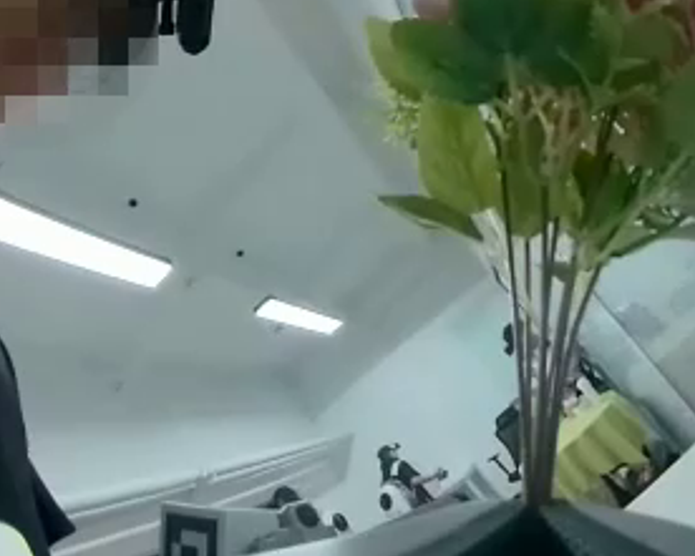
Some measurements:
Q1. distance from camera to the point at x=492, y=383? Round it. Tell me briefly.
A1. In camera coordinates, the point at x=492, y=383 has a depth of 3.9 meters.

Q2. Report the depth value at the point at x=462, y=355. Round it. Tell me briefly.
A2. From the lens, the point at x=462, y=355 is about 4.1 meters away.

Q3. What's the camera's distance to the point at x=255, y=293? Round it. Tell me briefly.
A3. Along the camera's viewing axis, the point at x=255, y=293 is 3.8 meters out.

